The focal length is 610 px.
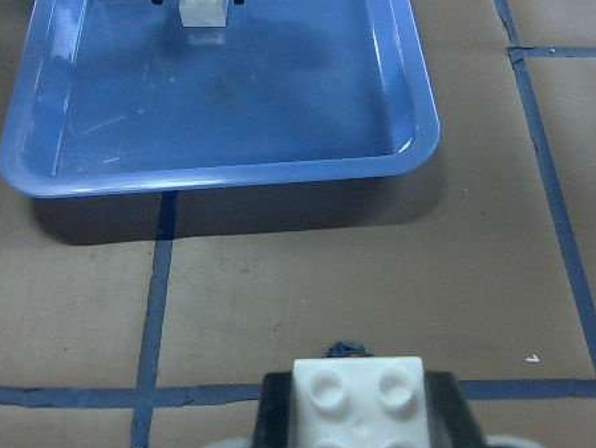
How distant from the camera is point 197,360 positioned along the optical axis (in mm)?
332

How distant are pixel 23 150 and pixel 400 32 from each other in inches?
9.86

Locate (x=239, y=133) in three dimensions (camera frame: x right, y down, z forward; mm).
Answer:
(-39, -60, 406)

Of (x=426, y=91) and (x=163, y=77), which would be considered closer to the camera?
(x=426, y=91)

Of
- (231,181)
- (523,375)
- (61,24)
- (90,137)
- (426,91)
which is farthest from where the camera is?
(61,24)

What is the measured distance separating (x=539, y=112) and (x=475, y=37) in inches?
3.17

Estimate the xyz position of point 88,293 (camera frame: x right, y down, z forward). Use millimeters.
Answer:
(-118, 39, 354)

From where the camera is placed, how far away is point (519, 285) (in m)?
0.347

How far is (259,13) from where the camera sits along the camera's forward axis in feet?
1.528

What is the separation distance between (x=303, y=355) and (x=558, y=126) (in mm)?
229

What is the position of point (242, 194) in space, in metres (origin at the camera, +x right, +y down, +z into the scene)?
(-0.035, -0.018, 0.383)

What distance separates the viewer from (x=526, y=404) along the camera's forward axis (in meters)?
0.314

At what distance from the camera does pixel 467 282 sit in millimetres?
349

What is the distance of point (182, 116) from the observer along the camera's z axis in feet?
1.363

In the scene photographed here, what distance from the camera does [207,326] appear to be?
341 mm

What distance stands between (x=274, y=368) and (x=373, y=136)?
165mm

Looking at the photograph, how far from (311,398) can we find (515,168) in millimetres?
288

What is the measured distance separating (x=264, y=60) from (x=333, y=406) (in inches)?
13.38

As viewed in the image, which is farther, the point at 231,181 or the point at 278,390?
the point at 231,181

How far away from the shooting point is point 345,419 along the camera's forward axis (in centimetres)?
14.3

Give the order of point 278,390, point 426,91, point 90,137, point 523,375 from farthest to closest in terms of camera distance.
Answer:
1. point 90,137
2. point 426,91
3. point 523,375
4. point 278,390

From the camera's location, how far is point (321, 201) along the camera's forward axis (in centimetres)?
37.9

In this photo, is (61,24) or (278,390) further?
(61,24)
